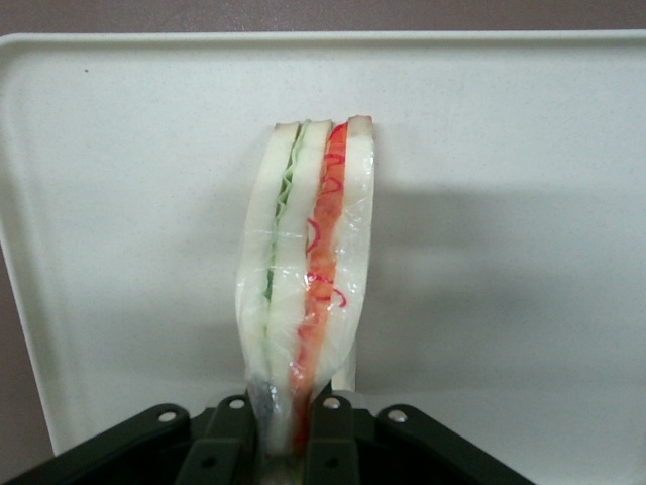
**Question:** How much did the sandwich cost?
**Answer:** Can't tell from the photo.

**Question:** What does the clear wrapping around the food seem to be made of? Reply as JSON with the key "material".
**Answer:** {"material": "plastic"}

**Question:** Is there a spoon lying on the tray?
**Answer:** No, there isn't.

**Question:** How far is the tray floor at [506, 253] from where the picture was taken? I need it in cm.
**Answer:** 20.7cm.

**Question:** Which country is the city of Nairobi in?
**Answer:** Kenya

